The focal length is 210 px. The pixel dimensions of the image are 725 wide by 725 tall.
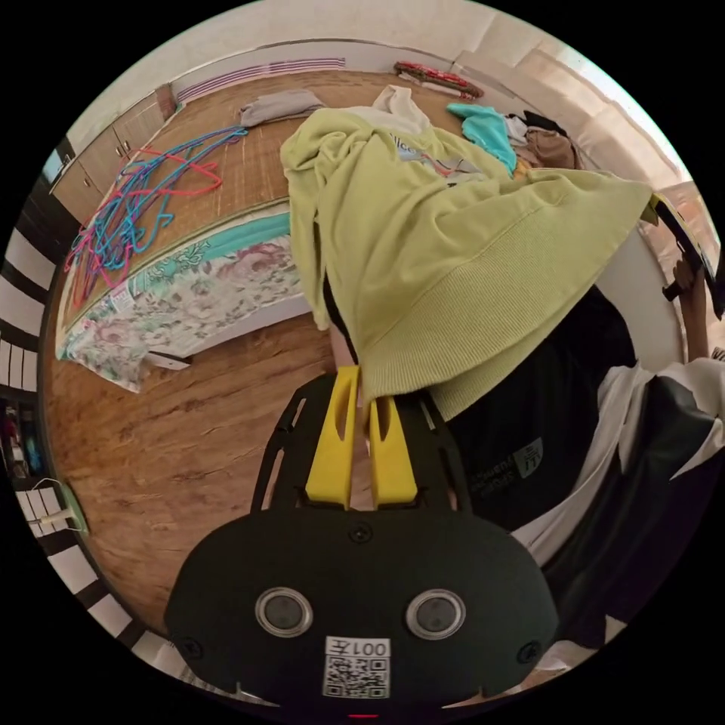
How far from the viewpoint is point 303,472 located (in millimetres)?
67

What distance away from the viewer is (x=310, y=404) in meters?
0.092

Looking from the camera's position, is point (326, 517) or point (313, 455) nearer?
point (326, 517)

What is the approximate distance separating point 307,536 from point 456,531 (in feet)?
0.132

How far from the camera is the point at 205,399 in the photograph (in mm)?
661

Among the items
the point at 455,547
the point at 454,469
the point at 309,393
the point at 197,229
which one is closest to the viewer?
the point at 455,547

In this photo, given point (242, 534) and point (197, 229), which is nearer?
point (242, 534)

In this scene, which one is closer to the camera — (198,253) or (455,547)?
(455,547)

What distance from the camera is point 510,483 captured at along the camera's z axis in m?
0.112

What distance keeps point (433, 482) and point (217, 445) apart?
0.847 meters

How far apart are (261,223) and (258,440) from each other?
26.31 inches

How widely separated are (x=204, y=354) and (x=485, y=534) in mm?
929

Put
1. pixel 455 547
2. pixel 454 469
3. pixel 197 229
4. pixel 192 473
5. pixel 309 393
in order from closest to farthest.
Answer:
1. pixel 455 547
2. pixel 454 469
3. pixel 309 393
4. pixel 197 229
5. pixel 192 473

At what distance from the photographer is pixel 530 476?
10.6 centimetres

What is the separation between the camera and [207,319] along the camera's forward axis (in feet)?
1.239

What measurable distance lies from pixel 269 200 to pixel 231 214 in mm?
61

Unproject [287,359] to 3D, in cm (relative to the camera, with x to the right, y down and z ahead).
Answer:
(-28.1, -3.4, 73.2)

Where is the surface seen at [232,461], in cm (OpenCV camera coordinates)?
(-48.3, 33.8, 64.0)

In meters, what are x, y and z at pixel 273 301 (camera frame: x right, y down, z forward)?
(-0.217, -0.157, 0.462)

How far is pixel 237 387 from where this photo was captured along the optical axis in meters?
0.689

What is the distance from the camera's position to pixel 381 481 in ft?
0.216

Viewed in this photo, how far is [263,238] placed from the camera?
0.871 feet

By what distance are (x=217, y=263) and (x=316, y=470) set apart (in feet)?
1.147
